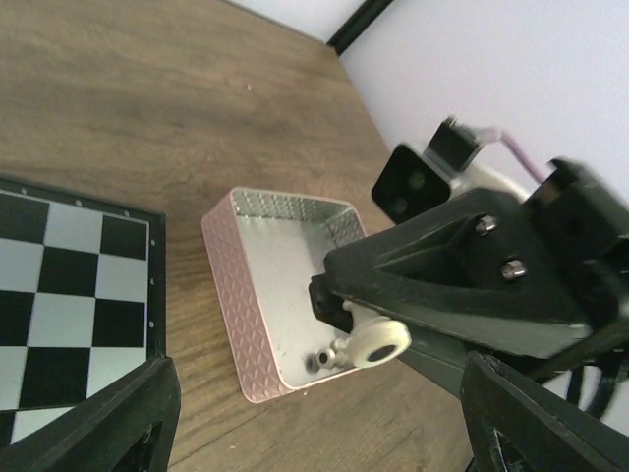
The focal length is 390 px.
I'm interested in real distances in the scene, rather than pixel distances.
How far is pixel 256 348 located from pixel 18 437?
0.143m

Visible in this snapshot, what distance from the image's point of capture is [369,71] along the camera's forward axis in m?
0.785

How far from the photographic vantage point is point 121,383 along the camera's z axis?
0.076 metres

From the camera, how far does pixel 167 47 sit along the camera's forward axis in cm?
42.9

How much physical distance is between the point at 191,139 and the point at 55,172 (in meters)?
0.136

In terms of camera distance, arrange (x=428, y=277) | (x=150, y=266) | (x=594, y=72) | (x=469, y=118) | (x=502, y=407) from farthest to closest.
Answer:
(x=469, y=118), (x=594, y=72), (x=150, y=266), (x=428, y=277), (x=502, y=407)

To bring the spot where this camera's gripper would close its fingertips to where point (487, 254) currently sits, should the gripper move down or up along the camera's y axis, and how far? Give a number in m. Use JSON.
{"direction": "up", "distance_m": 0.029}

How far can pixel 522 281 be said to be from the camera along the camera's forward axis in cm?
12.7

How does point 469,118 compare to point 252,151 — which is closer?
point 252,151

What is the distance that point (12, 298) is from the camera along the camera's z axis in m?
0.214

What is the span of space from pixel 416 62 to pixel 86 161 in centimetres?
62.3

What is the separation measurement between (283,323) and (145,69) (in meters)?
0.291

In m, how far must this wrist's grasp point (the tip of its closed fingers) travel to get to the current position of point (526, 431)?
0.046

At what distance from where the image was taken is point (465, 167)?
0.193 metres

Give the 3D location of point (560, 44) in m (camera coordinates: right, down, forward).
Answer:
(0.372, -0.298, 0.584)

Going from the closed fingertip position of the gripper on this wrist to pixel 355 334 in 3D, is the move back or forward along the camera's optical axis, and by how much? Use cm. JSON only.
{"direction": "forward", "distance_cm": 2.4}

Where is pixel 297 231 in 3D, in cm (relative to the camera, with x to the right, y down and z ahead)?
(-2.3, -0.9, 42.7)

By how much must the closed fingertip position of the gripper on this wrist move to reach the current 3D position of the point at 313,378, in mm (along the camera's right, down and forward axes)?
(-6, 91, 255)

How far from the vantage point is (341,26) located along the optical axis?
780 mm

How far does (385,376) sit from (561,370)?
0.301 metres

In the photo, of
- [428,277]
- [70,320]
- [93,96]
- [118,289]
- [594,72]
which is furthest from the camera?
[594,72]

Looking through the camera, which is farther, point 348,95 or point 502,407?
point 348,95

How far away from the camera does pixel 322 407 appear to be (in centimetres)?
34.5

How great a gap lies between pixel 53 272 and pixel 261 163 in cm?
25.7

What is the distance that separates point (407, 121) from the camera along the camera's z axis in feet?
2.451

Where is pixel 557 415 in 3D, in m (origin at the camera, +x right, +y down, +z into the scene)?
(0.039, 0.029, 0.062)
